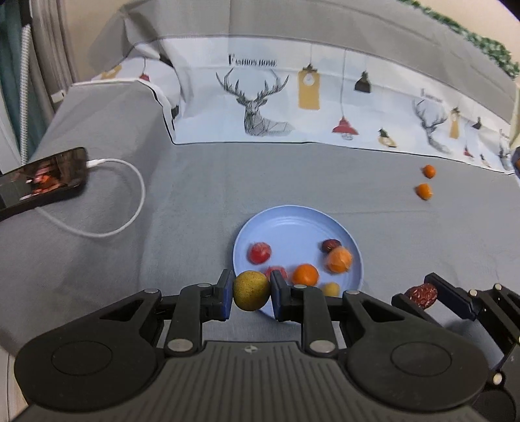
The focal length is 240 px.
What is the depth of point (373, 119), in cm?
61.7
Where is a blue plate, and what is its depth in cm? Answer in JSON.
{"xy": [292, 224], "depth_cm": 40.1}
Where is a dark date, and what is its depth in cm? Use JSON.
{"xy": [331, 245], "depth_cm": 36.7}
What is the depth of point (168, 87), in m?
0.465
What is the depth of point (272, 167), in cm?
49.7
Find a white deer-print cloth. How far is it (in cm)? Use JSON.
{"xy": [292, 107], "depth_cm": 59.2}
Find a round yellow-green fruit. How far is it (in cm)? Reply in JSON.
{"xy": [251, 291], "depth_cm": 12.7}
